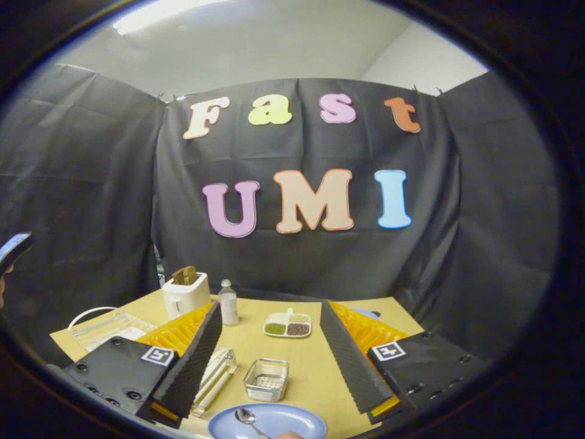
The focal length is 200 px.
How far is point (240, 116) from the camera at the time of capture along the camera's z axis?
3.090 feet

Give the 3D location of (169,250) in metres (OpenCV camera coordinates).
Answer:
(-0.700, 0.202, 0.971)

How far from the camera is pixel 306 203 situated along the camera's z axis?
0.893 metres

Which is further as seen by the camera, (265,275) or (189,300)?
(265,275)

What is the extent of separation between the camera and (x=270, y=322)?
57.7cm

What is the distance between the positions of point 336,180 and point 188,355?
0.897 m

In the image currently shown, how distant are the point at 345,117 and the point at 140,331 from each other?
1.375 meters

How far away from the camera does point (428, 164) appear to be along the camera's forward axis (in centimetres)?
81.7

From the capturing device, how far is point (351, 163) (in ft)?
2.897

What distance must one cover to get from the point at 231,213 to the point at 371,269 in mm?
722

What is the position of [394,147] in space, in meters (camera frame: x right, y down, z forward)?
(0.524, -0.419, 0.856)

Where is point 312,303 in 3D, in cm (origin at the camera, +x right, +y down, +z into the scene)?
(8.9, 38.3, 73.6)

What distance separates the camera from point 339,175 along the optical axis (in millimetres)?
879

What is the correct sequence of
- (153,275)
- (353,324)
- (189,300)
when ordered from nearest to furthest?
(353,324)
(189,300)
(153,275)

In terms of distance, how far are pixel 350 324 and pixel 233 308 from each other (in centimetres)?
56.4

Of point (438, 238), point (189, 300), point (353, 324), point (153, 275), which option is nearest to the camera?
point (353, 324)

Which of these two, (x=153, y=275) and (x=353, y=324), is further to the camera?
(x=153, y=275)

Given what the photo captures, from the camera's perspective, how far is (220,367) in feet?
1.049

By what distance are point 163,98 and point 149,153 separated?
0.646 metres

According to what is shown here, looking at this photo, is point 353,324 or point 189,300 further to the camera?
point 189,300

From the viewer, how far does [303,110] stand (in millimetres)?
914

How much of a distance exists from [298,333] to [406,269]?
60.8cm

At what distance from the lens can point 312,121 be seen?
908 mm
